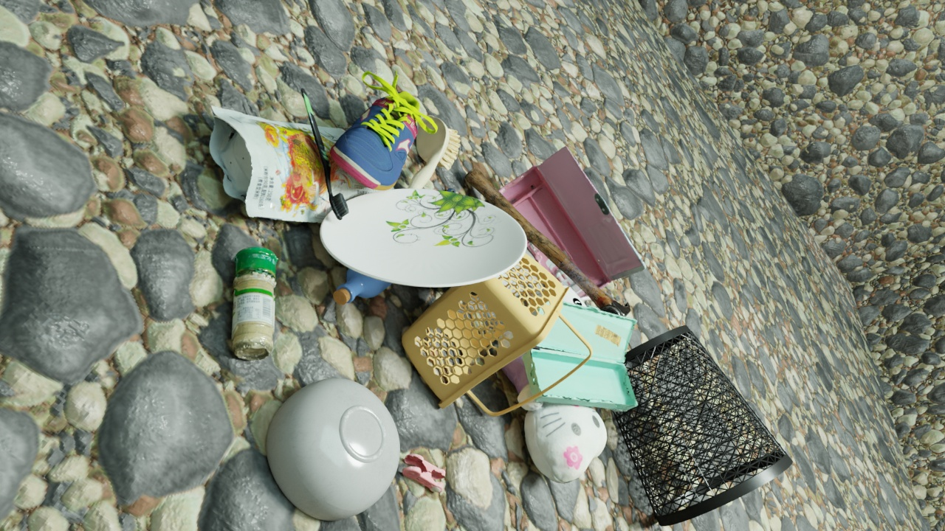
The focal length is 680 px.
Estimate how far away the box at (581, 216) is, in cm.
109.8
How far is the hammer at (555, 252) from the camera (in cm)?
104.7
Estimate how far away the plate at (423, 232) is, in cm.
76.4
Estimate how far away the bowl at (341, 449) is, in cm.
65.3
